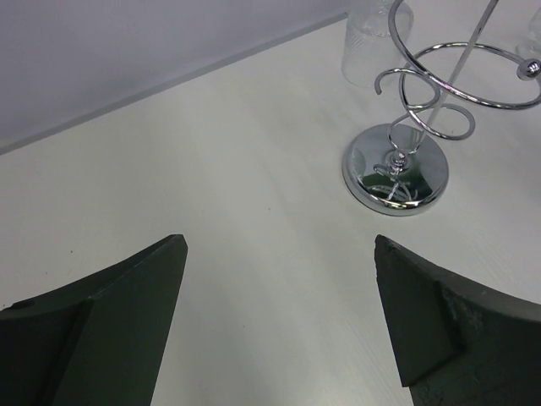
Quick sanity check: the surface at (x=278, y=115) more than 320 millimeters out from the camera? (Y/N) Y
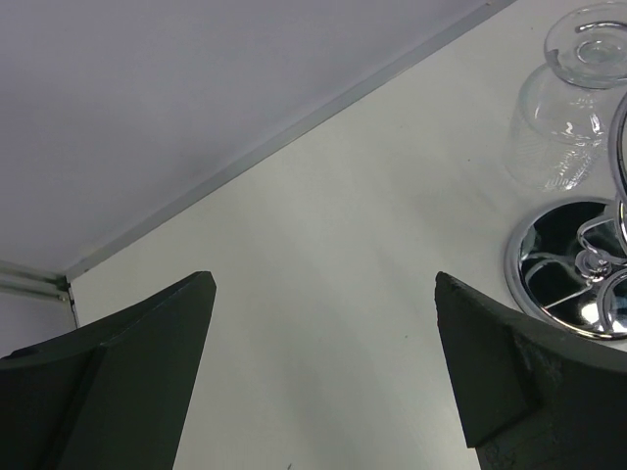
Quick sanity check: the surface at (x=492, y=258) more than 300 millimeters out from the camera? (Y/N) Y
